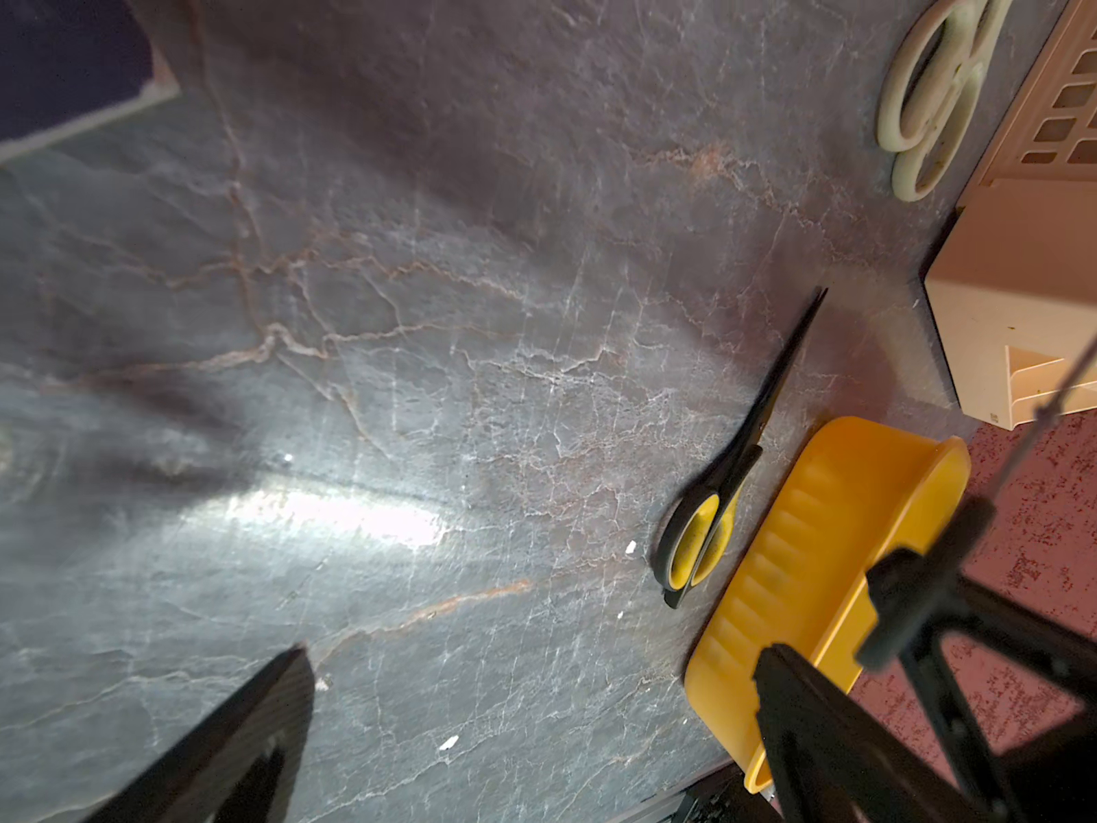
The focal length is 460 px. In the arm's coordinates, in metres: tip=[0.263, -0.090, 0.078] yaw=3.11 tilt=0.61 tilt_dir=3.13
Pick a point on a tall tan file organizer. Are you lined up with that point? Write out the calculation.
Tall tan file organizer: pixel (1056, 284)
Where the gripper would land if lowered straight down: (410, 497)
Gap right in the image: about 0.364 m
Gap up in the image: about 0.028 m
Image right, in the arm's axes = (cos(yaw), sin(yaw)) = (cos(3.11), sin(3.11)) = (-1.000, 0.032)
Image up, in the arm's axes = (-sin(yaw), cos(yaw)) = (-0.032, -1.000)
Move = gap right * image right + gap up * image up = 0.364 * (-1.000, 0.032) + 0.028 * (-0.032, -1.000) = (-0.365, -0.016) m
Target = tip + move = (0.263, -0.090) + (-0.365, -0.016) = (-0.102, -0.106) m
Distance to move = sqrt((-0.365)^2 + (-0.016)^2) = 0.365 m
Lined up (within 0.02 m)? 0.365 >= 0.02, so no
